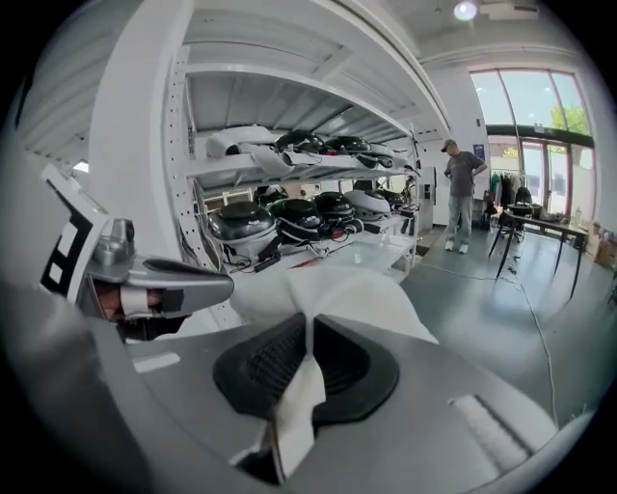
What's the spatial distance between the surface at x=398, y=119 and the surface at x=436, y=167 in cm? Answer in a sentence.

The estimated distance from the surface at x=436, y=167 to the surface at x=398, y=119 is 173.7 cm.

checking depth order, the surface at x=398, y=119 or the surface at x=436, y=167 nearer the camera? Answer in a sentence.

Looking at the surface at x=398, y=119 and the surface at x=436, y=167, the camera sits closer to the surface at x=398, y=119.

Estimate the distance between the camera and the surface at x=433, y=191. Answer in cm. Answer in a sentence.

Relative to the camera, the surface at x=433, y=191 sits at a depth of 304.3 cm.

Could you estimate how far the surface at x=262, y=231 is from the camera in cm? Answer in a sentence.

The camera sees the surface at x=262, y=231 at a depth of 56.7 cm.

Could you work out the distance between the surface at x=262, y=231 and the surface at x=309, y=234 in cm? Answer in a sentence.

A straight line from the surface at x=262, y=231 to the surface at x=309, y=234 would be 22.7 cm long.

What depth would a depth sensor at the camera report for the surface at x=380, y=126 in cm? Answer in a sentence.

From where the picture was taken, the surface at x=380, y=126 is about 101.6 cm away.

